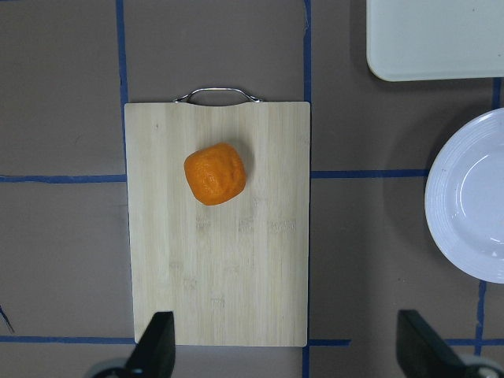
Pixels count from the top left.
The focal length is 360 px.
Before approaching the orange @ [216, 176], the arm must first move 6 cm left and 5 cm up.
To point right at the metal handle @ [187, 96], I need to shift 10 cm left and 15 cm up.
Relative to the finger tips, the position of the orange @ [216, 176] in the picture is higher.
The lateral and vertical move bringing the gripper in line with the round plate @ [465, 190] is 26 cm right and 2 cm up.
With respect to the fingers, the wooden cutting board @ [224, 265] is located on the left.
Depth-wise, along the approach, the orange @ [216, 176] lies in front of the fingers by 26 cm.
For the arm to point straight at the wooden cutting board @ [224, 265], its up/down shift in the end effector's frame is 8 cm down.
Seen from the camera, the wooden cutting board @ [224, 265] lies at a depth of 49 cm.
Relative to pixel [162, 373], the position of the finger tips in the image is higher.
